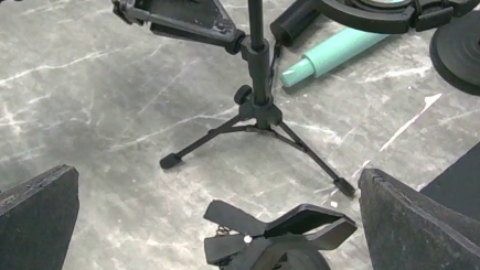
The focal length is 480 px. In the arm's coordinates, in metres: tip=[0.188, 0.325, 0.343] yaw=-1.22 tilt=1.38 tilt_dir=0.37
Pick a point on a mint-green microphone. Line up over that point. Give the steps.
Mint-green microphone: pixel (351, 41)
Where the gripper would land: (246, 256)
Gap right in the image ≈ 0.101 m
Gap up in the image ≈ 0.276 m
Image right, in the arm's axes = (cos(yaw), sin(yaw)) = (cos(-1.22), sin(-1.22)) = (0.344, -0.939)
Image up, in the arm's axes = (-sin(yaw), cos(yaw)) = (0.939, 0.344)
Move = gap right × image right + gap up × image up = 0.101 × (0.344, -0.939) + 0.276 × (0.939, 0.344) = (0.294, 0.000) m
Goal = tip + move = (0.188, 0.325) + (0.294, 0.000) = (0.482, 0.325) m
Distance to move = √(0.294² + 0.000²) = 0.294 m
Lined up before moving (within 0.02 m)? 0.294 ≥ 0.02, so no
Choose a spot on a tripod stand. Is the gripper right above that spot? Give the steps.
Tripod stand: pixel (254, 99)
Where the gripper would land: (246, 256)
Gap right in the image ≈ -0.005 m
Gap up in the image ≈ 0.180 m
Image right, in the arm's axes = (cos(yaw), sin(yaw)) = (cos(-1.22), sin(-1.22)) = (0.344, -0.939)
Image up, in the arm's axes = (-sin(yaw), cos(yaw)) = (0.939, 0.344)
Move = gap right × image right + gap up × image up = -0.005 × (0.344, -0.939) + 0.180 × (0.939, 0.344) = (0.167, 0.067) m
Goal = tip + move = (0.188, 0.325) + (0.167, 0.067) = (0.355, 0.392) m
Distance to move = √(0.167² + 0.067²) = 0.180 m
Lined up (within 0.02 m)? 0.180 ≥ 0.02, so no
